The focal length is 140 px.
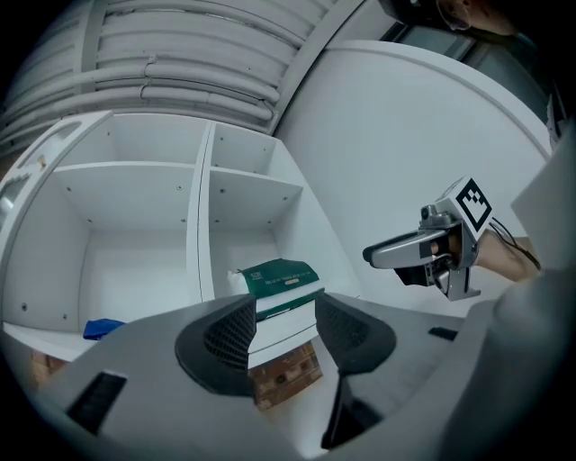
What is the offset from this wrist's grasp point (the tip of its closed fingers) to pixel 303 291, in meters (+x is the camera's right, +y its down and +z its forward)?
(0.020, 0.055, 0.112)

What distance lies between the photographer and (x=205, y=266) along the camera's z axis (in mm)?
155

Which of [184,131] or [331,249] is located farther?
[184,131]

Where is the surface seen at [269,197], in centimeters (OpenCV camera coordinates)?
(-5.2, -9.0, 38.5)

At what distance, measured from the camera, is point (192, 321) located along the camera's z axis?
4.7cm

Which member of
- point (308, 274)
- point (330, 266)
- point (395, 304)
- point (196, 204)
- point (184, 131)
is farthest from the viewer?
point (395, 304)

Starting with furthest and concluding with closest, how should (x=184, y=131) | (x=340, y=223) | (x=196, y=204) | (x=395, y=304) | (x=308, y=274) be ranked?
(x=340, y=223) > (x=395, y=304) > (x=184, y=131) > (x=308, y=274) > (x=196, y=204)

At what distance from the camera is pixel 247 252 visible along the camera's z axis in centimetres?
45.3

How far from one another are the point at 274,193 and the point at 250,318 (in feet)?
1.093

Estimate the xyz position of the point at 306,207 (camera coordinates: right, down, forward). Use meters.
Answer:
(0.055, -0.062, 0.388)

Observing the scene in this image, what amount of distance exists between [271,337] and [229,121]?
4.165ft

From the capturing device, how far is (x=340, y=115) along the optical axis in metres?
0.618

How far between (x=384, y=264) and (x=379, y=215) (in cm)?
46.2

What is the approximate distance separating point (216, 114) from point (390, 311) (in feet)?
4.224

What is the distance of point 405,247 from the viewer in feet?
0.432

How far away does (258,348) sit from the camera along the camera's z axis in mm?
129

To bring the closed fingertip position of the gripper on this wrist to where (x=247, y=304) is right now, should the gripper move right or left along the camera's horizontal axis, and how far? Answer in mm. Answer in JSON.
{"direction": "left", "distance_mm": 35}

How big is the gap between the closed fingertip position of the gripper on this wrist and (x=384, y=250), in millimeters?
121

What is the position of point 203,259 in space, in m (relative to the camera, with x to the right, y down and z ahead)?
(-0.109, 0.040, 0.158)

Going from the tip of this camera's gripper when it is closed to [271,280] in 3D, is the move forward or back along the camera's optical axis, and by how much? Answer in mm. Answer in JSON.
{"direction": "forward", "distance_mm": 93}

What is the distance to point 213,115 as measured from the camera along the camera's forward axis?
759mm

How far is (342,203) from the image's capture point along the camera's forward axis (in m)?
0.662

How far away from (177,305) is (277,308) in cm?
29.8

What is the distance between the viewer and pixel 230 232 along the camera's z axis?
1.498 ft

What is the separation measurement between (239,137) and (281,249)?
472mm

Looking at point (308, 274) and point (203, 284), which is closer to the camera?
point (203, 284)

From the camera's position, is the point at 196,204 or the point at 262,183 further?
the point at 262,183
